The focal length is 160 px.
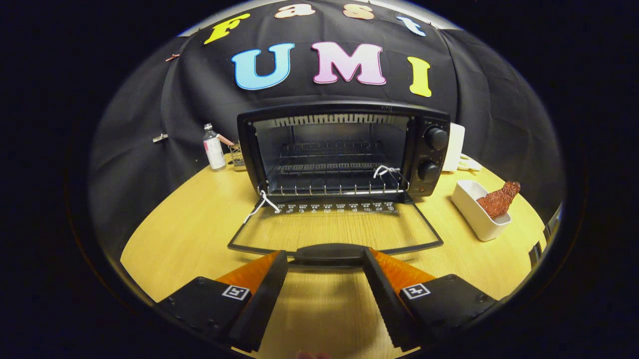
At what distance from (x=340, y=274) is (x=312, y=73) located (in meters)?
0.83

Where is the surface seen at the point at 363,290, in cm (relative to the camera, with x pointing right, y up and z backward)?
(4.3, -13.3, -14.1)

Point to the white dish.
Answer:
(475,211)

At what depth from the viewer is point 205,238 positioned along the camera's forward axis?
0.21 m

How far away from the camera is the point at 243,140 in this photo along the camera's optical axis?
229 millimetres

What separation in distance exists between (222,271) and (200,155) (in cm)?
83.5

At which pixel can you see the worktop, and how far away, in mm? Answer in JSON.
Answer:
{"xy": [200, 219], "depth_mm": 255}

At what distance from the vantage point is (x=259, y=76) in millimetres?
545

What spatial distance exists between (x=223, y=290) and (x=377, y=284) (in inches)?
3.88

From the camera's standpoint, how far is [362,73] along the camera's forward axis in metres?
0.59

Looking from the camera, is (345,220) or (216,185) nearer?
(345,220)

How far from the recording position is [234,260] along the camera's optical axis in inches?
7.08

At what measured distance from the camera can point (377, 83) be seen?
621mm

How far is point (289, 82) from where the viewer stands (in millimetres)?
587

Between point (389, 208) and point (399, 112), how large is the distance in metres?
0.18

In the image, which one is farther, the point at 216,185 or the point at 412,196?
the point at 216,185

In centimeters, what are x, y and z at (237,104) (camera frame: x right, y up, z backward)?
(-41.2, 44.3, -60.2)

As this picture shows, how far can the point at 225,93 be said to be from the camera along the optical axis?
0.56 m

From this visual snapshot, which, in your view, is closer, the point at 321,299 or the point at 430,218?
the point at 321,299
